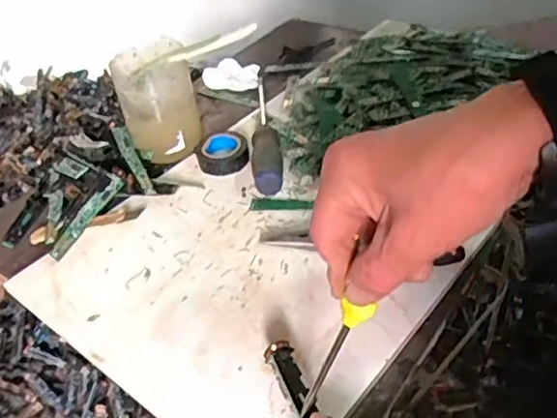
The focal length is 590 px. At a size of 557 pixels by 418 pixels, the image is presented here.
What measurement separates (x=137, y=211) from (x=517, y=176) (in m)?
0.360

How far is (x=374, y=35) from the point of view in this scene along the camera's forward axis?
744 millimetres

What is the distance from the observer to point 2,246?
1.739 ft

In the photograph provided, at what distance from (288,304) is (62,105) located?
1103 millimetres

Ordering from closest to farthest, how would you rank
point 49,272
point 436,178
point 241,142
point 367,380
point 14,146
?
point 436,178 → point 367,380 → point 49,272 → point 241,142 → point 14,146

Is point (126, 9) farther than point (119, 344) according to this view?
Yes

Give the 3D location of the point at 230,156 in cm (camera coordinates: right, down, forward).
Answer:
(-4.6, -5.1, 57.1)

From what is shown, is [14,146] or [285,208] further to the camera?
[14,146]

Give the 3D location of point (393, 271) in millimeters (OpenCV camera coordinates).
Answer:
(54, 29, 276)

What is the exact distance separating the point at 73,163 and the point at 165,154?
94 millimetres

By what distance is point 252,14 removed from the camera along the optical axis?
132.7cm

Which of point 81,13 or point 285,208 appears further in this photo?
point 81,13

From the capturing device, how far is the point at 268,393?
1.267ft

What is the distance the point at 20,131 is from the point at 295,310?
3.689 feet

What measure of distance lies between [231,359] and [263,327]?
3.4 centimetres

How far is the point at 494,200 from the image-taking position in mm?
255

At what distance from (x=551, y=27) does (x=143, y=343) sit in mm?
1202

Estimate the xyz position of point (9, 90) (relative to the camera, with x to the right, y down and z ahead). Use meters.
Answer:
(-0.654, -0.287, 1.431)

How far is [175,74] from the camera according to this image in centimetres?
55.9

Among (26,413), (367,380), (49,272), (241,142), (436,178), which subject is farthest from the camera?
(26,413)

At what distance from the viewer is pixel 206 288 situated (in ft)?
1.506

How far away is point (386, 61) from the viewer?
0.619 meters

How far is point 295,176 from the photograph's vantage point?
55.6 cm
